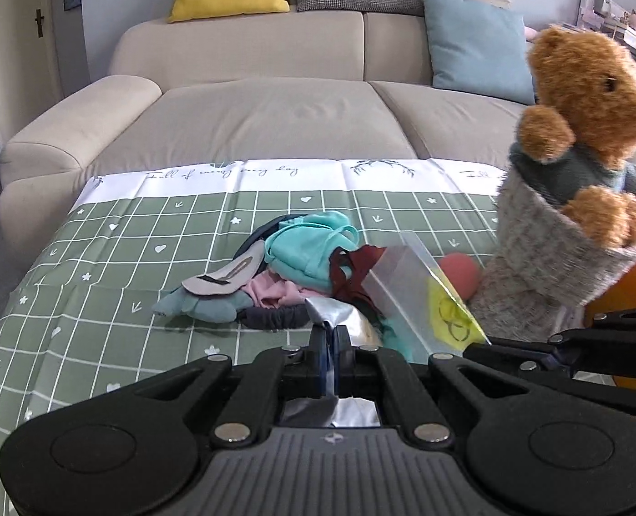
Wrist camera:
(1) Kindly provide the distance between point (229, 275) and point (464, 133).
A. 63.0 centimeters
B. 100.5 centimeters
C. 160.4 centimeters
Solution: A.
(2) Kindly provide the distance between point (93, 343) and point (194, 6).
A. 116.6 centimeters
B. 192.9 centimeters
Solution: A.
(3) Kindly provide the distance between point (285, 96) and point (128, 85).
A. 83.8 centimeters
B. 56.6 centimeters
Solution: B.
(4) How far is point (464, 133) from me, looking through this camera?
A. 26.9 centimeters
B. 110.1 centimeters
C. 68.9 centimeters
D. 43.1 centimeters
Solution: C.
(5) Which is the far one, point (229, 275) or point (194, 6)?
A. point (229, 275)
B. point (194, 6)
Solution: B.
